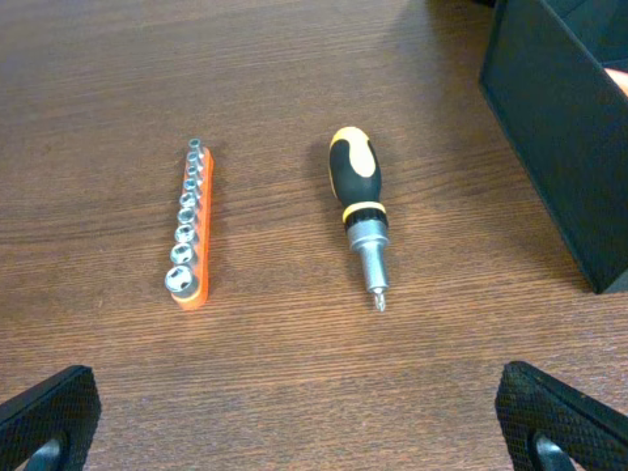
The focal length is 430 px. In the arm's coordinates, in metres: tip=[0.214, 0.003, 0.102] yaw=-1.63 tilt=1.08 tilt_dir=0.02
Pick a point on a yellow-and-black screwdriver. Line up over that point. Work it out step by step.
Yellow-and-black screwdriver: pixel (353, 161)
Spot straight below the gripper: (330, 461)
Gap right in the image ≈ 0.021 m
Gap up in the image ≈ 0.153 m
Image right, in the arm's axes = (cos(yaw), sin(yaw)) = (cos(-1.63), sin(-1.63)) = (-0.059, -0.998)
Image up, in the arm's axes = (-sin(yaw), cos(yaw)) = (0.998, -0.059)
Move = gap right * image right + gap up * image up = 0.021 * (-0.059, -0.998) + 0.153 * (0.998, -0.059) = (0.151, -0.030) m
Target = tip + move = (0.214, 0.003) + (0.151, -0.030) = (0.365, -0.027) m
Distance to move = sqrt(0.151^2 + (-0.030)^2) = 0.154 m
Lined up to begin with (within 0.02 m)? 0.154 >= 0.02, so no
